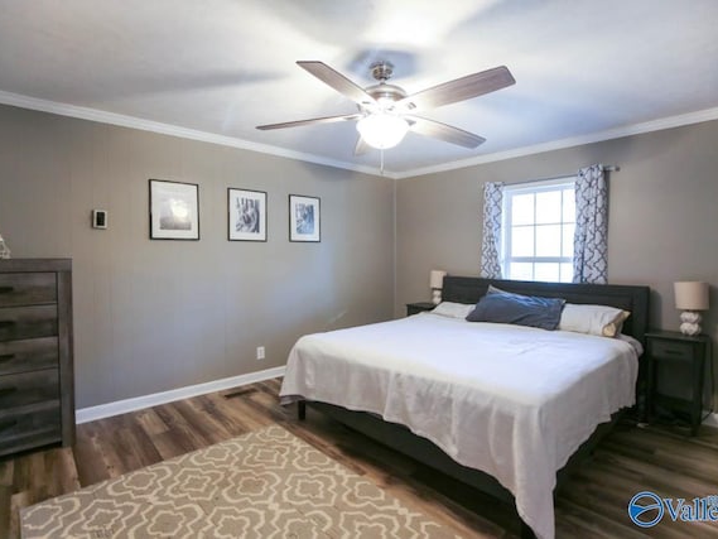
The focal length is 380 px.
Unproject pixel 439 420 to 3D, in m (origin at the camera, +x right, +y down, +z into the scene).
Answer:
(0.44, 0.82, 2.09)

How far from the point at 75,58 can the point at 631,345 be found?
424cm

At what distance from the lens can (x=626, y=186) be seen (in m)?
3.48

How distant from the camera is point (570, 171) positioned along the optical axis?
3.81m

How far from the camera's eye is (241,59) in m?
2.22

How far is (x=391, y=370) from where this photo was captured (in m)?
2.37

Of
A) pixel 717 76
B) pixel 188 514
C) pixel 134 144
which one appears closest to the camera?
pixel 188 514

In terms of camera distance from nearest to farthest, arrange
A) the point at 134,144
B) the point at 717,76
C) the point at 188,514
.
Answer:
the point at 188,514
the point at 717,76
the point at 134,144

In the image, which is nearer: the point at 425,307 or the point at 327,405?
the point at 327,405

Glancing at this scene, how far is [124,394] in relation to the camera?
324 centimetres

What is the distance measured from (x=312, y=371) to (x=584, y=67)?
2691mm

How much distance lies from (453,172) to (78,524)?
4559 mm

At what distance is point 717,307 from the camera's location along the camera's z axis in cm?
304

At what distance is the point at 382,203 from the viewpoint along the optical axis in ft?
17.4

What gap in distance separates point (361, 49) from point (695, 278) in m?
3.15

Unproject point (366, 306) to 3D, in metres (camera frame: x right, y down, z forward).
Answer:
(0.10, 0.49, 5.12)

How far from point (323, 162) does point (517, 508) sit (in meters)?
3.83

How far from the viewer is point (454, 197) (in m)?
4.76

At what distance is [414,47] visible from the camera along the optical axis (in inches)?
82.5

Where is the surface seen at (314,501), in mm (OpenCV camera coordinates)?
(-239, 1251, 2070)

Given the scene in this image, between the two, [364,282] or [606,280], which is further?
[364,282]

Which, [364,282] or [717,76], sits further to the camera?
[364,282]

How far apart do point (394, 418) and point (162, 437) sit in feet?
5.74
